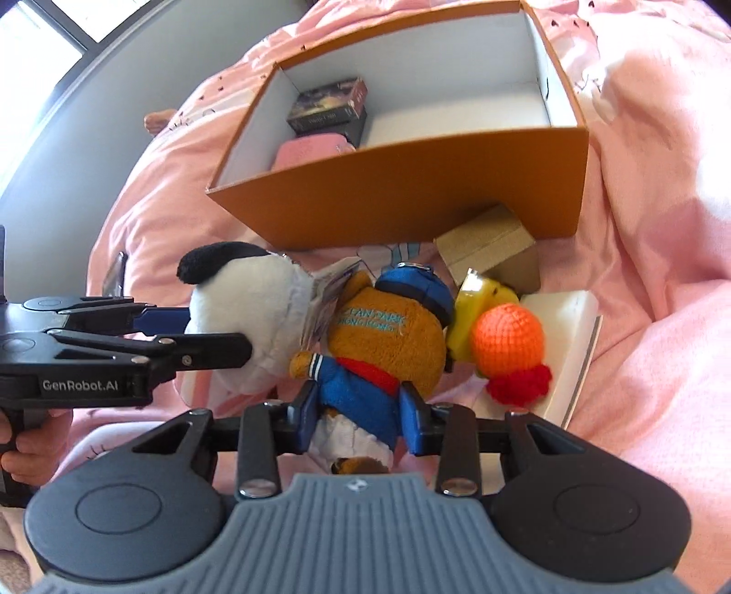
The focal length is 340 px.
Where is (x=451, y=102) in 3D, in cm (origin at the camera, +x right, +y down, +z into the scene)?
(10.5, -23.7, 33.4)

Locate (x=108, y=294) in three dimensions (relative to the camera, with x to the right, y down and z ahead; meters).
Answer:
(-0.307, -0.017, 0.334)

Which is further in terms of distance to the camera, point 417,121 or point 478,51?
point 417,121

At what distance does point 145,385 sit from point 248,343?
62 millimetres

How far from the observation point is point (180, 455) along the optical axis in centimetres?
6.2

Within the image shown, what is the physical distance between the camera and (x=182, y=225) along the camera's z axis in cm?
31.5

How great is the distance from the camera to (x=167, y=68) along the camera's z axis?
1.02m

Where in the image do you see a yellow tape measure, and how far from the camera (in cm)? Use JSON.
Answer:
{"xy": [480, 293], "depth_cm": 19.0}

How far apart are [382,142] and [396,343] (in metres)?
0.30

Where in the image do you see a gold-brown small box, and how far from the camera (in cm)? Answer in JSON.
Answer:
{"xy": [491, 245], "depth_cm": 20.7}

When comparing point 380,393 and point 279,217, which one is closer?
point 380,393

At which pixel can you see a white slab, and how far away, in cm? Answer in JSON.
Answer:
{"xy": [571, 347], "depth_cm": 17.0}

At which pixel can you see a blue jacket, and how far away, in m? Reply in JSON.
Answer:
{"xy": [356, 397], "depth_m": 0.117}

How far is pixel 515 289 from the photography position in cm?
22.1

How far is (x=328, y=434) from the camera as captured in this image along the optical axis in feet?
0.38

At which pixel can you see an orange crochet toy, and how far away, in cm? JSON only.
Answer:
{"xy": [510, 345], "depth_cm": 16.1}

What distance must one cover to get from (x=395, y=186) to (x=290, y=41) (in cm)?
57.4

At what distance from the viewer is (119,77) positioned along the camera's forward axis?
0.87 m

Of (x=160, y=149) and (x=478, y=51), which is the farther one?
(x=160, y=149)

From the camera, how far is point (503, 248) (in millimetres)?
202

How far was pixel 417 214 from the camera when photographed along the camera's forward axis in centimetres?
25.1

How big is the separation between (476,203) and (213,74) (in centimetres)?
161.3
